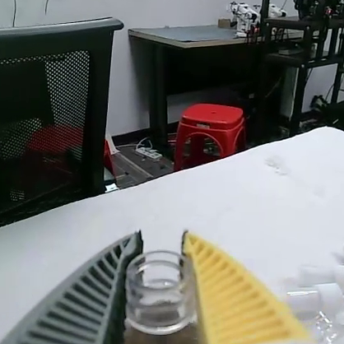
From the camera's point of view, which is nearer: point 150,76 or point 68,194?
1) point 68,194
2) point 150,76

1

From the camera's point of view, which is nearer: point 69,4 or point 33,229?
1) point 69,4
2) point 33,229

2

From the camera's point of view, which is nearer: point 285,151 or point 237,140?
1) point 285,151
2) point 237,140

1

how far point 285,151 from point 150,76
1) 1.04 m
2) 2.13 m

2

